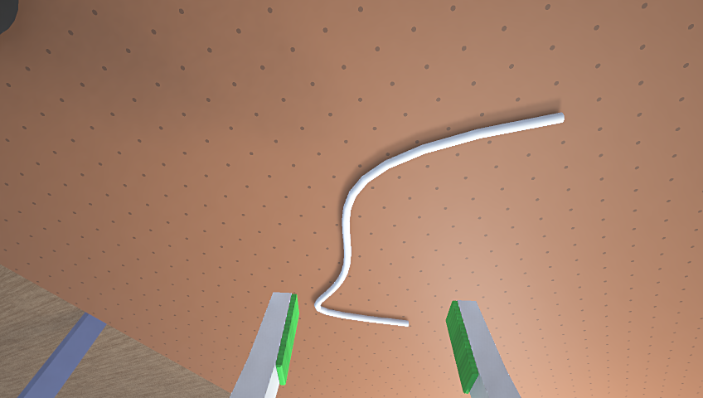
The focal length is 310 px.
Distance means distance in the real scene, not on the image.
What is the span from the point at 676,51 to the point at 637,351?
0.388 m

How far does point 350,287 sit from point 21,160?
0.298 meters

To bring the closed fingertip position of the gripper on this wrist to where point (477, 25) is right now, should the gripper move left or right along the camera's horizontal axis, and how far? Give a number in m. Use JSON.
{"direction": "right", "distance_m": 0.062}

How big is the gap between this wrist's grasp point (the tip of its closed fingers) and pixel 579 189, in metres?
0.206

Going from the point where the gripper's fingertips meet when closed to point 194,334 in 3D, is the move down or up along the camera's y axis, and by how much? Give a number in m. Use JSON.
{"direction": "down", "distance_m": 0.130}

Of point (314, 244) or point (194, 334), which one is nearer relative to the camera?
point (314, 244)

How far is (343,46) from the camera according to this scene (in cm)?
18.2

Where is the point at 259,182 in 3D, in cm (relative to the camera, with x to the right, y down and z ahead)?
(-7.4, -1.4, 24.6)

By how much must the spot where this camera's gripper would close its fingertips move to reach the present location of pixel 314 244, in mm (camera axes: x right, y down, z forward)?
(-44, -4, 155)

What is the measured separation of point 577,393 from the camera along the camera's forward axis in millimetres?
468

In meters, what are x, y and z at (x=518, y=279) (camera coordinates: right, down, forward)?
(0.168, 0.080, 0.308)

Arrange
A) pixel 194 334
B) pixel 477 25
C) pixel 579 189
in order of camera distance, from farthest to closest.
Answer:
1. pixel 194 334
2. pixel 579 189
3. pixel 477 25

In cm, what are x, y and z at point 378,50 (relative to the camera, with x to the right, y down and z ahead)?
(1.6, -8.9, 18.3)

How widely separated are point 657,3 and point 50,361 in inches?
87.34

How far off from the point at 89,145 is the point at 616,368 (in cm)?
64.5

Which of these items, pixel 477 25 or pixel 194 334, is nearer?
pixel 477 25

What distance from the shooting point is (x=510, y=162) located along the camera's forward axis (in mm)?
227

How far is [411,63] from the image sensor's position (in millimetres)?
187

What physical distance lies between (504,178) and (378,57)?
133 mm

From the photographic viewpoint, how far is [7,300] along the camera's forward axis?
1674 millimetres

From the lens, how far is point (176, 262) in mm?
311

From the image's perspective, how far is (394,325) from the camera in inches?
14.52

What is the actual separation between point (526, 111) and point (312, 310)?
0.290 m

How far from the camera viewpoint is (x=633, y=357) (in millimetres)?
396

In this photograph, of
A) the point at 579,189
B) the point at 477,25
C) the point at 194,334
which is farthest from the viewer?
the point at 194,334

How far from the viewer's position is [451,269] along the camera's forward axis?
30.3 centimetres

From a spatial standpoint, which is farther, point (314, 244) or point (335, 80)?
point (314, 244)
